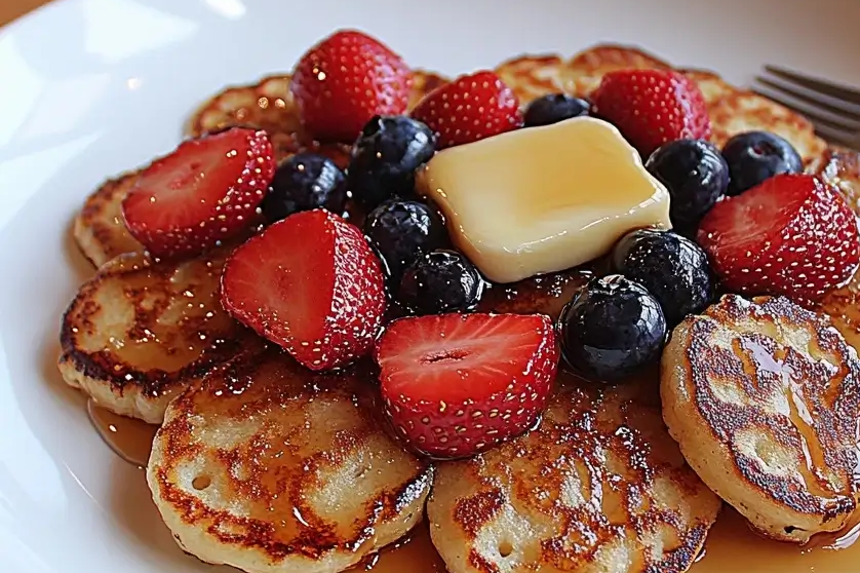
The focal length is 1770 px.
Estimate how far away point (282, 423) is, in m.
0.283
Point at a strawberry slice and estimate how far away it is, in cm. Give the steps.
Position in the image: (466, 379)
Opposite edges: (383, 398), (557, 356)
Span in the image = sqrt((557 - 383)**2 + (398 - 356)**2) = 179 px
Real span ~ 2.8 cm
Distance from the camera = focal length * real span / span in the image = 1770 * 2.8 / 179 = 27.7 cm
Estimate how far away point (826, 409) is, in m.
0.281
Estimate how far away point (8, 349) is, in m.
0.296
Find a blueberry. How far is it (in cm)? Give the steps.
Position in the image: (611, 329)
Opposite edges: (565, 359), (655, 300)
Span in the image = sqrt((655 - 565)**2 + (359 - 300)**2) = 108 px
Real span ~ 1.7 cm
Distance from the camera = focal length * real span / span in the image = 1770 * 1.7 / 108 = 27.9 cm
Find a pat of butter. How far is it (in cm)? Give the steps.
Position in the image: (543, 195)
Opposite edges: (423, 193), (664, 188)
Span in the image = sqrt((664 - 423)**2 + (193 - 188)**2) = 241 px
Real span ~ 4.3 cm
Distance from the camera = focal length * real span / span in the image = 1770 * 4.3 / 241 = 31.6 cm
